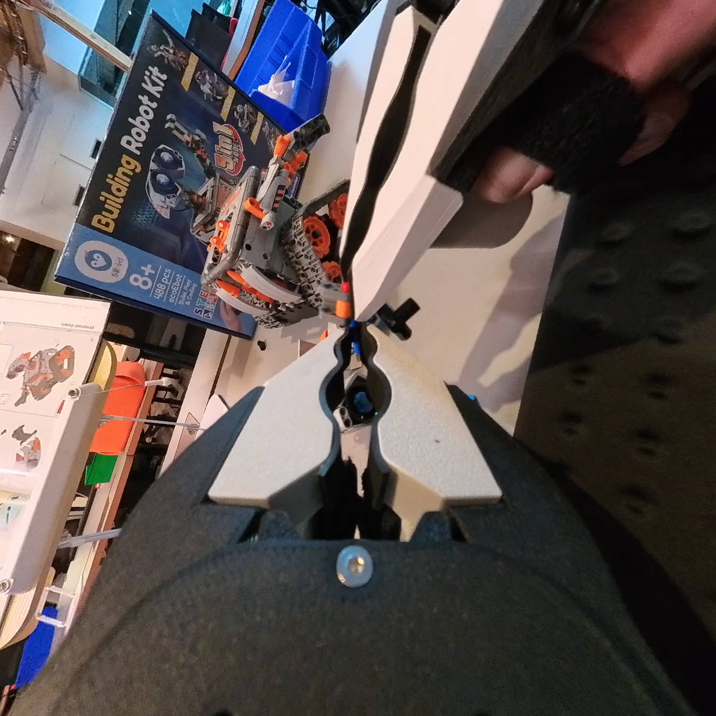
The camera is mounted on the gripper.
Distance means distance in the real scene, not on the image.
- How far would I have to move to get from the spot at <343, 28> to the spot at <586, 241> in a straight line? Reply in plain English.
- About 339.4 cm apart.
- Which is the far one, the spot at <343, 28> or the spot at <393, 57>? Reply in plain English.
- The farther one is the spot at <343, 28>.
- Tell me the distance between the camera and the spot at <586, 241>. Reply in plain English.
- The camera is 14.4 cm from the spot at <586, 241>.
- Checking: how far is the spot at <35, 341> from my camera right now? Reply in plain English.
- The depth is 36.9 cm.
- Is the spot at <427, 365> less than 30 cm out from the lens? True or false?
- true
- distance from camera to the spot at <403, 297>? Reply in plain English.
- 25.1 cm.
